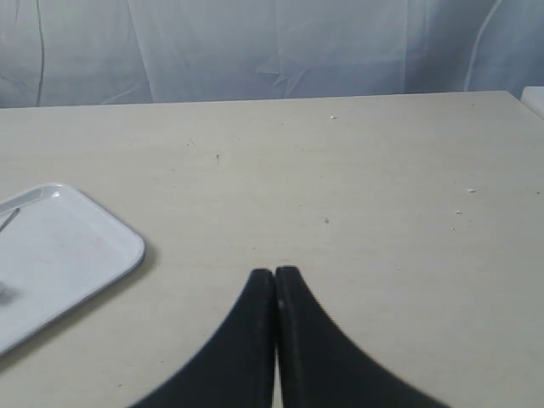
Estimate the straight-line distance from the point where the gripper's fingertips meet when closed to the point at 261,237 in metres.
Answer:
0.276

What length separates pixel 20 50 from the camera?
0.728m

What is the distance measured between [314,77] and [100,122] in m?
0.363

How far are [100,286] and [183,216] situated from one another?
0.356 feet

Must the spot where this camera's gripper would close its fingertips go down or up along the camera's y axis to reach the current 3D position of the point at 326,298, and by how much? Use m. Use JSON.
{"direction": "down", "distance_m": 0.057}

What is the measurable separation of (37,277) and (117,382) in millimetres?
132

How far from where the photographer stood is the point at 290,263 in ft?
1.206

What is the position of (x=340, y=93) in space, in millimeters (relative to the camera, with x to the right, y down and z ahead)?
(124, -166, 754)

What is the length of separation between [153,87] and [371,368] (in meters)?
0.754

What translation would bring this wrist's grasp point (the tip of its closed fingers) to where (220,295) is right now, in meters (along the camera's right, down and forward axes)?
(-0.043, 0.055, 0.220)

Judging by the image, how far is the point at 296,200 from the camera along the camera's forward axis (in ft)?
1.456

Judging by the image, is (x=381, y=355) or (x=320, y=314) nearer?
(x=320, y=314)

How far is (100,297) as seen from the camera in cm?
33.9

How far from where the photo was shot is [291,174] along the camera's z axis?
1.592 ft

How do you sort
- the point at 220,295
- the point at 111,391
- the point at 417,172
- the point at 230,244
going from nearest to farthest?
1. the point at 111,391
2. the point at 220,295
3. the point at 230,244
4. the point at 417,172

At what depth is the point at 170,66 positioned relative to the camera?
0.735 meters

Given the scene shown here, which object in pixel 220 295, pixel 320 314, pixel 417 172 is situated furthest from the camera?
pixel 417 172

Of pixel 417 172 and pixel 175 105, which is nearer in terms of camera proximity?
pixel 417 172

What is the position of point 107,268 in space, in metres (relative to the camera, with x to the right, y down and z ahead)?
(-0.141, 0.071, 0.364)

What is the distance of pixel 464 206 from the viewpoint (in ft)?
1.418

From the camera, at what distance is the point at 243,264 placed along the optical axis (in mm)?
367

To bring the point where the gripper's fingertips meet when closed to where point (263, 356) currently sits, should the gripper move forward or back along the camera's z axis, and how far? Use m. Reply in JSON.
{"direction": "back", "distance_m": 0.045}

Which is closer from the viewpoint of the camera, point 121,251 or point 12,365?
point 12,365

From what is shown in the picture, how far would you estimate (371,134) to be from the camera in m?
0.562

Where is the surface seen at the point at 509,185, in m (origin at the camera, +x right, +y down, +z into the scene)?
(0.259, 0.000, 0.460)

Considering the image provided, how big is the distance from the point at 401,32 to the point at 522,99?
21.3cm
